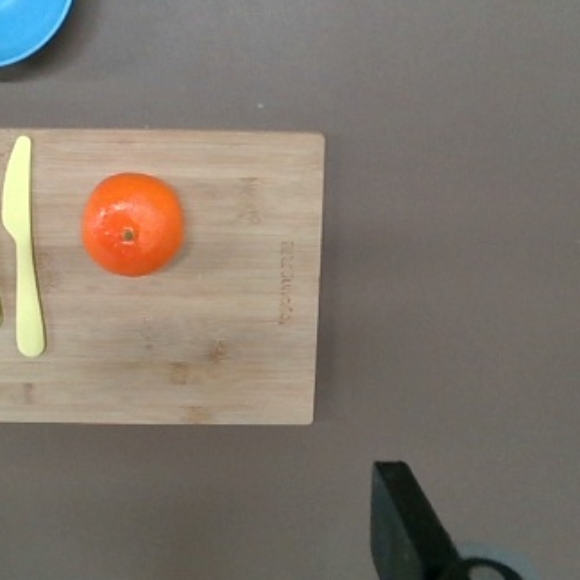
The width of the orange seen at (133, 215) is 3 inches.
